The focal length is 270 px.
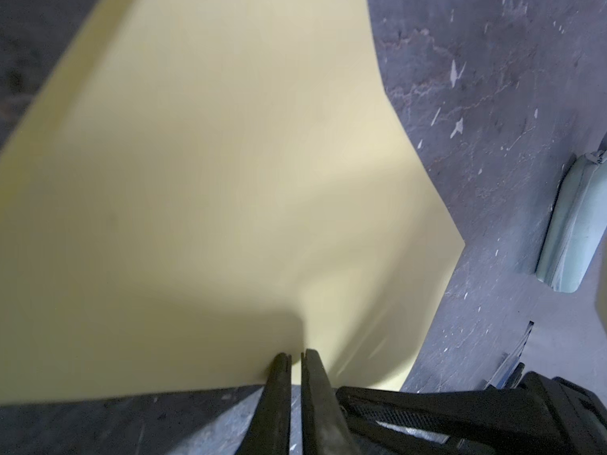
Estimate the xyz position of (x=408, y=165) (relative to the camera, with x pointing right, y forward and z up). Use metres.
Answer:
(0.042, 0.108, 0.024)

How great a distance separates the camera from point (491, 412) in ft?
0.341

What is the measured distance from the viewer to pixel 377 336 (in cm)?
13.6

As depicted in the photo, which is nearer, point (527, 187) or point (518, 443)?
point (518, 443)

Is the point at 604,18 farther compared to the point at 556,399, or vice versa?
the point at 604,18

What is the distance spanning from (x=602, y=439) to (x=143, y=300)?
0.509ft

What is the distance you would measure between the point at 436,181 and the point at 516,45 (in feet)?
0.264

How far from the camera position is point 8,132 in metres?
0.039

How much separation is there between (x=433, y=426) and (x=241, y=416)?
0.074 metres

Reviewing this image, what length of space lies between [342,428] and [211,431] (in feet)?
0.158

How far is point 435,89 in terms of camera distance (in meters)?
0.104

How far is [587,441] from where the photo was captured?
95 mm

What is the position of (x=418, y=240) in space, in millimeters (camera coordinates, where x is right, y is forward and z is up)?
(56, 133, -5)

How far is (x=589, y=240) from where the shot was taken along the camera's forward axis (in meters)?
0.330

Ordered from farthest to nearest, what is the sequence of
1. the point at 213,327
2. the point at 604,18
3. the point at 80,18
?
1. the point at 604,18
2. the point at 213,327
3. the point at 80,18

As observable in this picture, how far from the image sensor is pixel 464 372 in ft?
1.003

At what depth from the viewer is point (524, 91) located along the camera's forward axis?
0.160 meters

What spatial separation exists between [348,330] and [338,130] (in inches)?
3.07

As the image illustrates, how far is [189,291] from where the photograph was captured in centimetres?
6.6

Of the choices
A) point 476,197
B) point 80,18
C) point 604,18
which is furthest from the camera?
point 604,18

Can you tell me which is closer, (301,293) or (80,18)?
(80,18)

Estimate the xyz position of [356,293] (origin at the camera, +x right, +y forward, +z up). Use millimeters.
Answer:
(22, 112, -25)

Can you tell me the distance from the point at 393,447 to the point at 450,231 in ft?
0.350
